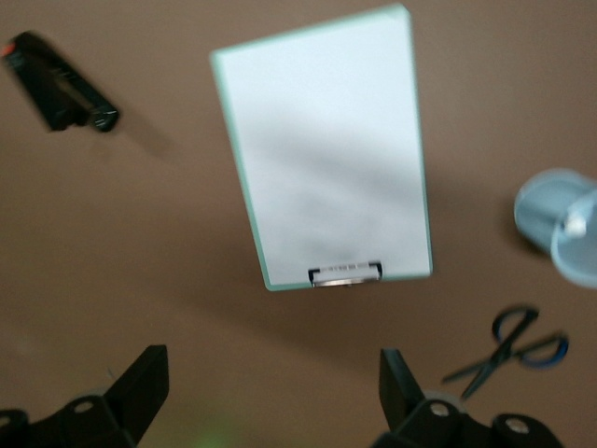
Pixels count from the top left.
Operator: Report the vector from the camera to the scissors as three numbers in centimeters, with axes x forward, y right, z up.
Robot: (47.3, 27.0, -17.0)
